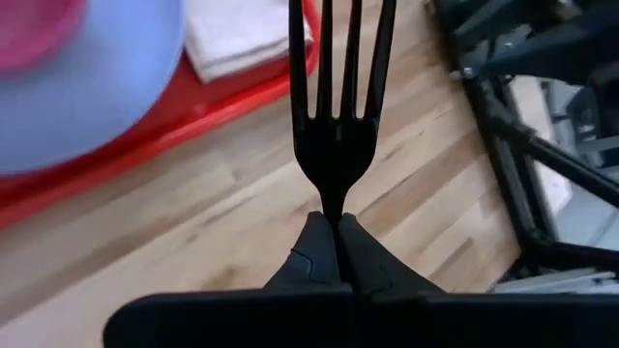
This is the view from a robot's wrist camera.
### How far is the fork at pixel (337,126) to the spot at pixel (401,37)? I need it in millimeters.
Straight-line distance, the fork at pixel (337,126) to the spot at pixel (401,37): 340 mm.

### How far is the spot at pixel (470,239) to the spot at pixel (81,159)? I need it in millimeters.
Straight-line distance, the spot at pixel (470,239) to the spot at pixel (81,159): 457 mm.

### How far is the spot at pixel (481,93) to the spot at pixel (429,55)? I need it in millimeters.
Straight-line distance, the spot at pixel (481,93) to the spot at pixel (429,55): 93 mm.

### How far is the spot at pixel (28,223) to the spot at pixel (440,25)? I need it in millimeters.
Straight-line distance, the spot at pixel (28,223) to the spot at pixel (440,25): 484 mm.

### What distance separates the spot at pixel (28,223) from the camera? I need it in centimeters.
The spot at pixel (28,223) appears at a camera distance of 22.6 cm.

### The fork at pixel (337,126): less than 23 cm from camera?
yes

